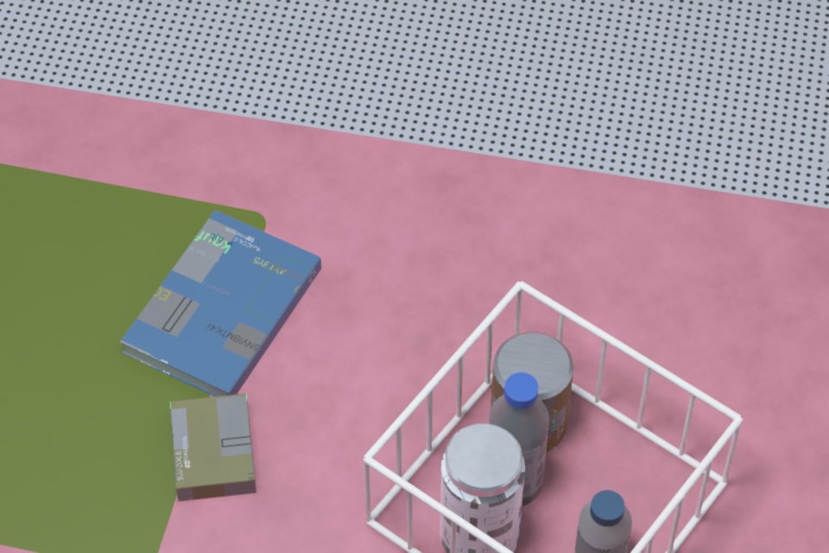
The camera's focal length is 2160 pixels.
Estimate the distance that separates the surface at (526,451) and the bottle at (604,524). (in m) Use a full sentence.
Taking depth into account, the surface at (526,451) and the bottle at (604,524) are 0.10m apart.
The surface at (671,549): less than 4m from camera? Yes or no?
Yes
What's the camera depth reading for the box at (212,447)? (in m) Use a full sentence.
The z-distance from the camera to the box at (212,447) is 2.02m.
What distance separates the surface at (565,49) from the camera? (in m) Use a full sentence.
The distance between the camera and the surface at (565,49) comes out to 3.40m.
